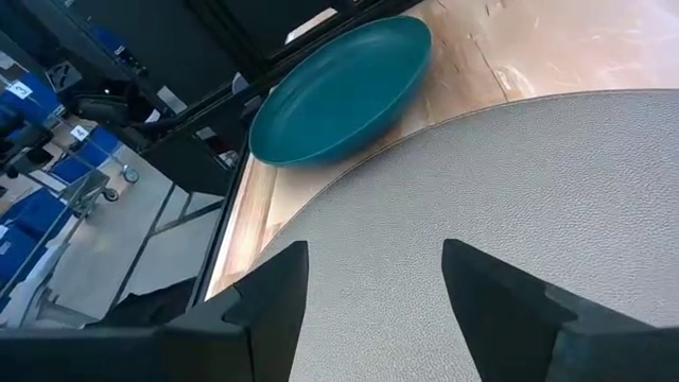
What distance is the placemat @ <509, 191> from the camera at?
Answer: Approximately 19.2 cm.
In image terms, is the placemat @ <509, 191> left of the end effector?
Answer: Nope
